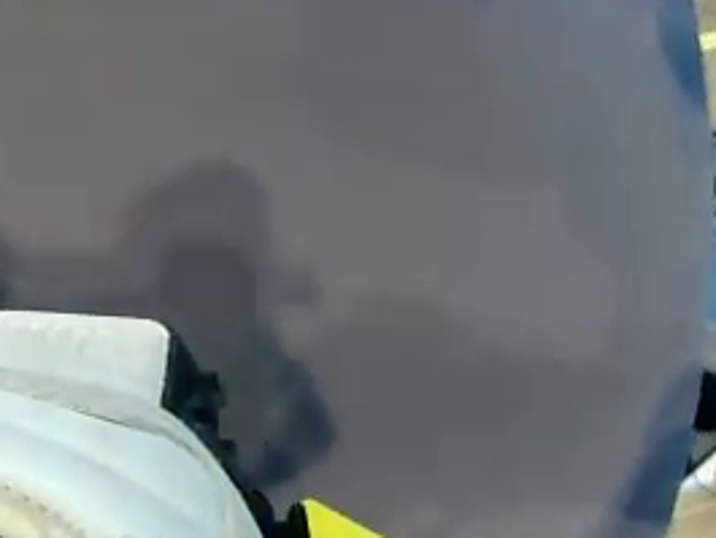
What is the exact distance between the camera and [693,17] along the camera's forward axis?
0.514 m

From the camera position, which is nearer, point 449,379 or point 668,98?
point 449,379

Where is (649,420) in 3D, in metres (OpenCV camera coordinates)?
(0.285, 0.139, 0.486)

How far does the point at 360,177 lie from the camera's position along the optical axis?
16.31 inches

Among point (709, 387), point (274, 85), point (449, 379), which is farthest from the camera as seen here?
point (709, 387)

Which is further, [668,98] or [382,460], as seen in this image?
[668,98]

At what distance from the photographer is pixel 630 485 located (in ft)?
1.580

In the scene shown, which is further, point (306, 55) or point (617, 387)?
point (617, 387)

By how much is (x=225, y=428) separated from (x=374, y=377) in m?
0.114

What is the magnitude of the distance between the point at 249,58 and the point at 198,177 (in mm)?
98

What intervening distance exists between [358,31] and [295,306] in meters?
0.216

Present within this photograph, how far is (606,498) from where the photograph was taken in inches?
18.66

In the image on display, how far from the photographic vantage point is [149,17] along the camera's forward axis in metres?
0.376

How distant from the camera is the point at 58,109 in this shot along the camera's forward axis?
1.177 feet

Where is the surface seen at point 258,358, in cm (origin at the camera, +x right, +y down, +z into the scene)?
(-7.0, 6.3, 39.4)

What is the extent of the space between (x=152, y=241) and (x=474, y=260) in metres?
0.239

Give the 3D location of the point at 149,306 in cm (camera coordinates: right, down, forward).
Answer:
(-14.3, 2.6, 37.5)

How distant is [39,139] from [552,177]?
40.2 centimetres

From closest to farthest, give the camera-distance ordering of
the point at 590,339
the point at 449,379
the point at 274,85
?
the point at 274,85
the point at 449,379
the point at 590,339

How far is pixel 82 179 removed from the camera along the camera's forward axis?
364mm

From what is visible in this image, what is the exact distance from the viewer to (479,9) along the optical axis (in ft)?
1.454

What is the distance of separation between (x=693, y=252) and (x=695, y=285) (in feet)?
0.103

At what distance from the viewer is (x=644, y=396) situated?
48.3 cm
